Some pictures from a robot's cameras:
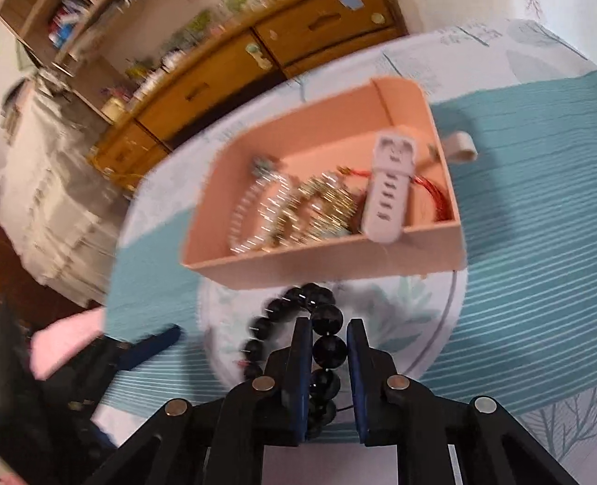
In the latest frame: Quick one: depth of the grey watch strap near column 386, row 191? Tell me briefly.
Estimated at 107 millimetres.
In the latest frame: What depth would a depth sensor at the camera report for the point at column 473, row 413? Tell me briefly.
Roughly 56 millimetres from the viewpoint.
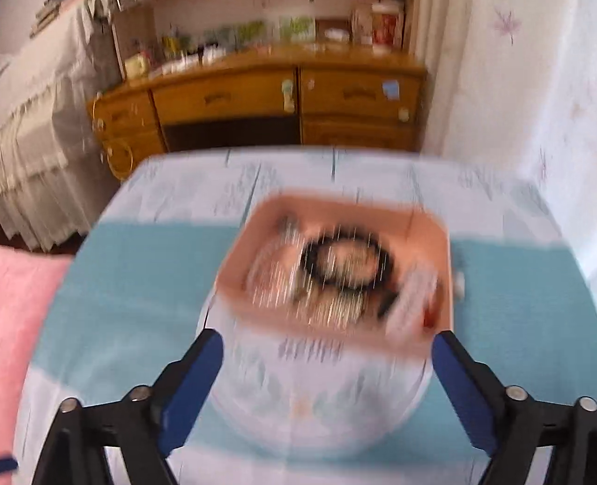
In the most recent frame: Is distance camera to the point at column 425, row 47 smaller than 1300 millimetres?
yes
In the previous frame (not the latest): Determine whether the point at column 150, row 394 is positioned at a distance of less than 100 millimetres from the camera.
no
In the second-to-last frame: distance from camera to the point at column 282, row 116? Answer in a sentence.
It's roughly 203 millimetres from the lens.
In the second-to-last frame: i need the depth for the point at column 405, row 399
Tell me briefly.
66 millimetres from the camera.
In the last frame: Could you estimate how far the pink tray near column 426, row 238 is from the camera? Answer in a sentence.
The pink tray near column 426, row 238 sits about 246 millimetres away.
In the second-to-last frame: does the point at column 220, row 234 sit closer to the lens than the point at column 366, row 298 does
no
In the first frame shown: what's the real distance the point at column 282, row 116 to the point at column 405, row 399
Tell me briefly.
roughly 200 millimetres
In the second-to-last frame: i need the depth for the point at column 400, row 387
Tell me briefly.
Looks like 70 millimetres.
